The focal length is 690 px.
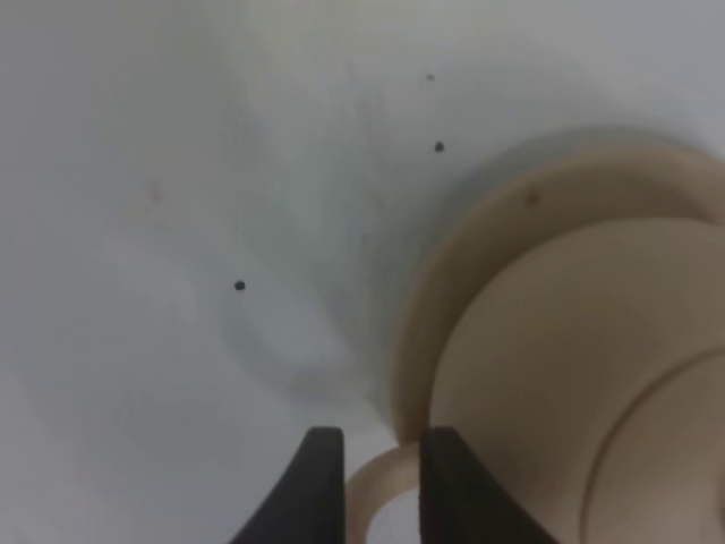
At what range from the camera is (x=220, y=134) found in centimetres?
14.6

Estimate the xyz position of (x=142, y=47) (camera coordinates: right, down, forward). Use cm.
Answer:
(-4.4, -4.5, 14.1)

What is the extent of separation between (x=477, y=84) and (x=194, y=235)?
0.070 metres

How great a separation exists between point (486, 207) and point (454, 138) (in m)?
0.017

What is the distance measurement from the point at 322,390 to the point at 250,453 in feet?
0.079

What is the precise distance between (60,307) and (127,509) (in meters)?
0.054

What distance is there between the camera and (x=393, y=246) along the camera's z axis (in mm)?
158

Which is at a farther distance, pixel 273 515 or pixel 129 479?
pixel 129 479

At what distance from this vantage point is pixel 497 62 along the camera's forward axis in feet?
0.489

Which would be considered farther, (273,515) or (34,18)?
(34,18)

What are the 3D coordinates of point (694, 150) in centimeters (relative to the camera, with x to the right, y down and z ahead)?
(7.6, -2.7, 15.8)

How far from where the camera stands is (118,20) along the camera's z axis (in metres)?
0.139

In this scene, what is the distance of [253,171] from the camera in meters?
0.150

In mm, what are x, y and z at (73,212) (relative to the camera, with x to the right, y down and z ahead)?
(-62, -12, 150)

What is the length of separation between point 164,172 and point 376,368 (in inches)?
2.63

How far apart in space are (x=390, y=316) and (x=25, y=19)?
9.9 cm

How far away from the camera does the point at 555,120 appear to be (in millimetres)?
154

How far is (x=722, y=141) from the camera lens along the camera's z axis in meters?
0.158

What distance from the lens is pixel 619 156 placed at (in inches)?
6.17

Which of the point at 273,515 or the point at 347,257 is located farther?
the point at 347,257

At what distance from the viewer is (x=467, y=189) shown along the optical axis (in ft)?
0.515
